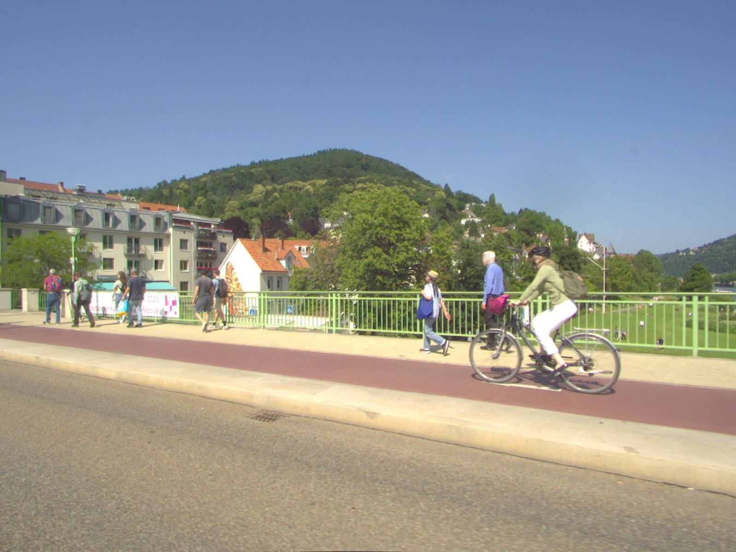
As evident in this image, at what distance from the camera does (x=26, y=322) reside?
604 inches

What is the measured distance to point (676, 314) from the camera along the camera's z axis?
26.1 feet

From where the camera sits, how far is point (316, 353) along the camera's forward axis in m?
8.40

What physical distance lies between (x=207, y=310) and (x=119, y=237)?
4993cm

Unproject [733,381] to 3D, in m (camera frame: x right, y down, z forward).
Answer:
(4.84, 1.35, 6.21)

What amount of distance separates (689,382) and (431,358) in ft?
12.0

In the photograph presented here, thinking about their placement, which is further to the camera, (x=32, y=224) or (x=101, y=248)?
(x=101, y=248)

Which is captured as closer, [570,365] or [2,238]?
[570,365]

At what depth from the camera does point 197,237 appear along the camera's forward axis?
62.2 m

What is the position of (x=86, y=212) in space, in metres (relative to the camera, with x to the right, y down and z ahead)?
(-33.07, -7.13, 51.71)

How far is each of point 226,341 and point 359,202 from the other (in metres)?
30.1

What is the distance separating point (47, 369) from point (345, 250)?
34.5 meters

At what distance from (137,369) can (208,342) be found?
283 centimetres

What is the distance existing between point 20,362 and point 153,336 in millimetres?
2918

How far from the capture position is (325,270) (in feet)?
130

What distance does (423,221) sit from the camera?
131 ft

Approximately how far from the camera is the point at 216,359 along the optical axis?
25.7 feet

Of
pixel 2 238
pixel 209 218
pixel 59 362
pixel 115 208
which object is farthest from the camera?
pixel 209 218

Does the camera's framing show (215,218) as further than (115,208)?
Yes

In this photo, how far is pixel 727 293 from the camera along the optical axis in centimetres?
765

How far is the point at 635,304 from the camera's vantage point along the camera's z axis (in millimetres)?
8306

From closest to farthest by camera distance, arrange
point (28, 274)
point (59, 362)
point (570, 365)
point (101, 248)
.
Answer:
1. point (570, 365)
2. point (59, 362)
3. point (28, 274)
4. point (101, 248)

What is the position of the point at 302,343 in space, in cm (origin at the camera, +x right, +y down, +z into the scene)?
(-145, 142, 987)
